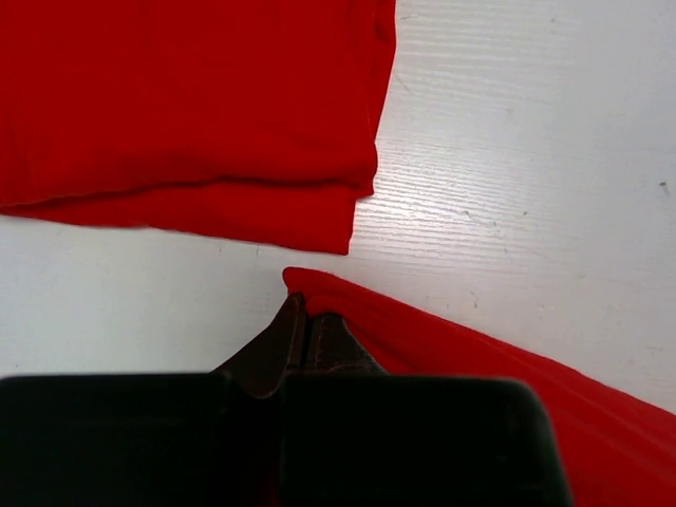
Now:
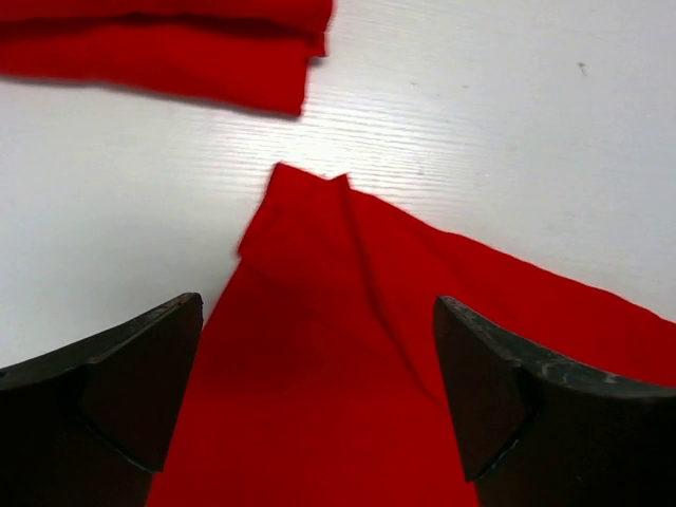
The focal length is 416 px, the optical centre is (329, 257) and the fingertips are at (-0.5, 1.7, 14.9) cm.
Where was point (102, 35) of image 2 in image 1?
[156, 197]
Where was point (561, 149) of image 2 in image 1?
[640, 276]
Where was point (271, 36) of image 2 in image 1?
[316, 183]
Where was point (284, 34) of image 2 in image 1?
[328, 183]
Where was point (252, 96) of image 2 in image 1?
[297, 236]
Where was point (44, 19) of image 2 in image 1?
[107, 188]
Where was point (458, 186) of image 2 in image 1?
[519, 318]
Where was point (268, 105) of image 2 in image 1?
[314, 245]
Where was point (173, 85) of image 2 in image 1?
[221, 229]
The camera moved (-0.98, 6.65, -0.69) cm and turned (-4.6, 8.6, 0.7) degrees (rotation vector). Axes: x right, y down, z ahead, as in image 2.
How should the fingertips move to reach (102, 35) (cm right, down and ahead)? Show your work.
Match in image 1: (156, 197)
Lens distortion: small
With the camera's turn undone = (156, 197) rotated by (4.6, -8.6, -0.7) degrees = (73, 159)
Parallax in y = 159 - 35 = 124 px
Pixels from centre = 159 - 257 = -98 px
Depth = (focal length * move down - pixels from centre * move ahead) / parallax = (416 * 6.65 - (-98) * (-0.69)) / 124 = (2766.4 - 67.62) / 124 = 2698.78 / 124 = 21.8 cm
Right of the camera: about -12.1 cm
Down from the camera: about -11.8 cm
Offset = (right, down, depth) - fingertips = (-12.1, -11.8, 21.8) - (-0.5, 1.7, 14.9) = (-11.6, -13.5, 6.9) cm
Between the fingers? no
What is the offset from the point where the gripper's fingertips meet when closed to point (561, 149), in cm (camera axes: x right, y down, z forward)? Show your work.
Match in image 1: (640, 276)
Lens distortion: small
With the camera's turn undone = (640, 276) rotated by (4.6, -8.6, -0.7) degrees = (552, 239)
Parallax in y = 239 - 149 = 90 px
Pixels from centre = 239 - 257 = -18 px
Depth = (focal length * move down - pixels from centre * move ahead) / parallax = (416 * 6.65 - (-18) * (-0.69)) / 90 = (2766.4 - 12.42) / 90 = 2753.98 / 90 = 30.6 cm
Right of the camera: about 17.2 cm
Down from the camera: about -8.1 cm
Offset = (right, down, depth) - fingertips = (17.2, -8.1, 30.6) - (-0.5, 1.7, 14.9) = (17.7, -9.8, 15.7) cm
Between the fingers? no
